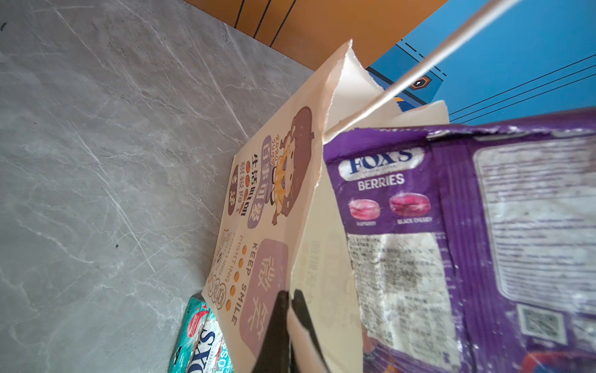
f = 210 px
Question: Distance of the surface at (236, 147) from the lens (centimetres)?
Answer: 36.3 cm

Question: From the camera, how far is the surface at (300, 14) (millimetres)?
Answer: 364 mm

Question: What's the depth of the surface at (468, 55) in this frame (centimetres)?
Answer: 41.9 cm

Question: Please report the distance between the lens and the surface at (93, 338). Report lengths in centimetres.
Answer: 24.3 cm

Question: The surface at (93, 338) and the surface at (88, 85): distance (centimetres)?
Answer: 29.5 cm

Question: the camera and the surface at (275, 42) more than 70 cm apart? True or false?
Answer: False

